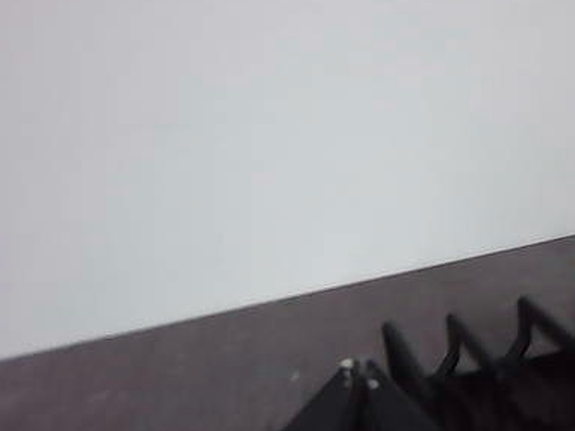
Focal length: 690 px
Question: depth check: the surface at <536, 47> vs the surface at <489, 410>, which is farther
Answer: The surface at <536, 47>

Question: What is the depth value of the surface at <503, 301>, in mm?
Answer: 697 millimeters

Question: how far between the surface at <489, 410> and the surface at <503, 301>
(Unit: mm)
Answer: 232 millimeters

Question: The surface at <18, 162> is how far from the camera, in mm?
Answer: 766 millimeters

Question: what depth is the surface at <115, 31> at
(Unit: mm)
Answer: 738 millimeters

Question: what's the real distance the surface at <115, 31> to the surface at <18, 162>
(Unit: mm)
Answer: 174 millimeters

